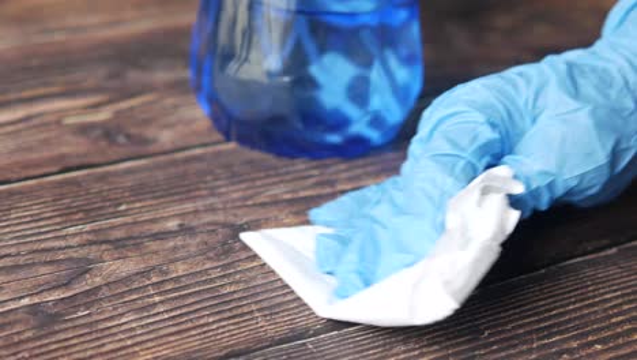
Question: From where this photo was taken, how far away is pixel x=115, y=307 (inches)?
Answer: 34.6 in

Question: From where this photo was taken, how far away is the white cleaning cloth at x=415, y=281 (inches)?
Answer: 32.0 in

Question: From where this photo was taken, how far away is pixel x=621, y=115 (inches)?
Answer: 35.4 in

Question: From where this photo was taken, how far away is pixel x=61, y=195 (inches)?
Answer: 39.4 in

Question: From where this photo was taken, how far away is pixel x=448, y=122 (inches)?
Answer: 35.6 in

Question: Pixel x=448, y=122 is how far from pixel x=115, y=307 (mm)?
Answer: 241 mm

